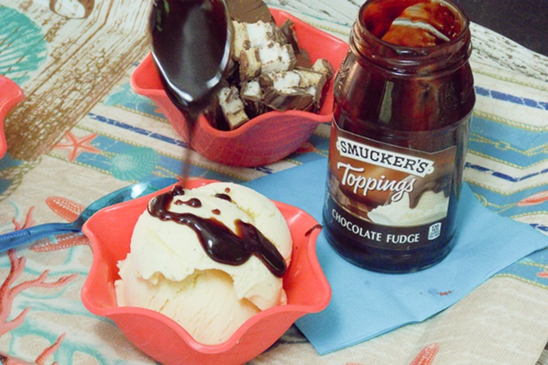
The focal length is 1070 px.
Quick sanity check: the chocolate fudge drizzle on ice cream more than 300 millimeters out from the camera?

Yes

From the ice cream scoop at (208, 259), how far is the chocolate fudge drizzle on ice cream at (219, 234)? No need to be exact.

13 millimeters

For this image, determine the depth of the red bowl at (262, 127). No need to be exact.

579 millimeters

What depth does the camera see point (40, 111) at? No need to be exact.

652 millimeters

Tell me which of the ice cream scoop at (208, 259) and the chopped candy bar piece at (287, 99) is more distant from the lens.

The chopped candy bar piece

